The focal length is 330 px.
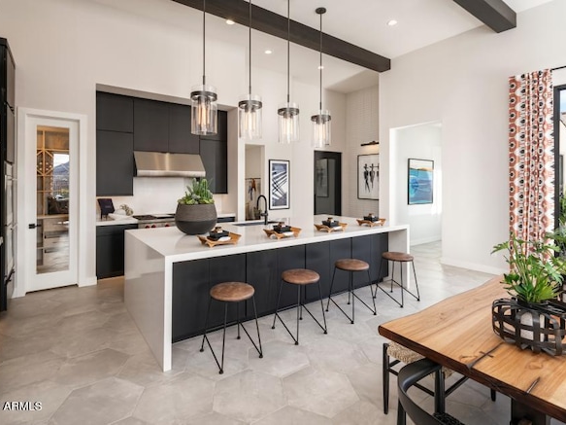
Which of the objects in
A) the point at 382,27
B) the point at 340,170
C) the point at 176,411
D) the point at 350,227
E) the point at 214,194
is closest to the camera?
the point at 176,411

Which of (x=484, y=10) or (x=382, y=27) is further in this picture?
(x=382, y=27)

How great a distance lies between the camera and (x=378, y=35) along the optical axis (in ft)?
17.5

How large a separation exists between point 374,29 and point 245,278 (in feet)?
14.4

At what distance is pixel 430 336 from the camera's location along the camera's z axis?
1.38 metres

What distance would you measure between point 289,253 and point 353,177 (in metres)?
5.22

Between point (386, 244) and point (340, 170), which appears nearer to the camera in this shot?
point (386, 244)

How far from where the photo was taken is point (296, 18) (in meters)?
4.73

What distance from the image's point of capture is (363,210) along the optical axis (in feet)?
26.5

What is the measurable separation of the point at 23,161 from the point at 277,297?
3577 mm

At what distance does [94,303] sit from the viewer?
3.83 m

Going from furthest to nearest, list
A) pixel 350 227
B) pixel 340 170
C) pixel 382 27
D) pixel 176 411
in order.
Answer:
pixel 340 170 > pixel 382 27 > pixel 350 227 > pixel 176 411

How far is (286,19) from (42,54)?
3250 millimetres

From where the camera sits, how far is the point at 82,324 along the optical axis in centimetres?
325

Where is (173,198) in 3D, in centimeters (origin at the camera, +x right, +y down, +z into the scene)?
(-200, -25, 601)

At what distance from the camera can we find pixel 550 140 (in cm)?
441

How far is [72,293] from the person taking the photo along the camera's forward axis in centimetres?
423

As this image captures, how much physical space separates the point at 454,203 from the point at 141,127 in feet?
17.4

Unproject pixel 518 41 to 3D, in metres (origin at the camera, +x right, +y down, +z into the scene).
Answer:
(3.36, -2.44, 4.71)

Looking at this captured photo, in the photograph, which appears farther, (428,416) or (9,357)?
(9,357)

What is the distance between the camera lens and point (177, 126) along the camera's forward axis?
18.5ft

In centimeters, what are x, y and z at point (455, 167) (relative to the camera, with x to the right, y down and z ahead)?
(289, -75, 552)

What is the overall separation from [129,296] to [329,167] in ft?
19.1
